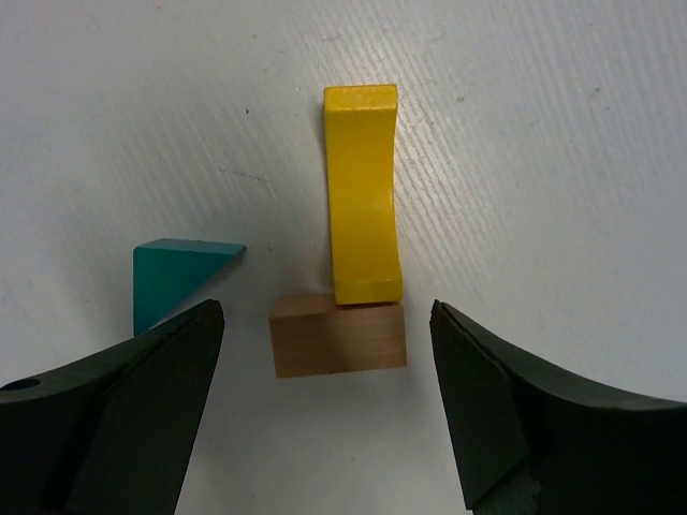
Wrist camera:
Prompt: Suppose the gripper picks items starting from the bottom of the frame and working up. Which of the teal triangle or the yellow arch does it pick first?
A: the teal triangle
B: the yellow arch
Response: A

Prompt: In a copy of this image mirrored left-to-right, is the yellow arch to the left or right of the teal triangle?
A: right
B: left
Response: B

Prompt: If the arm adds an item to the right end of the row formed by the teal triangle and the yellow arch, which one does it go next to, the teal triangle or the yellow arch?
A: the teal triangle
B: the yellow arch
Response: B

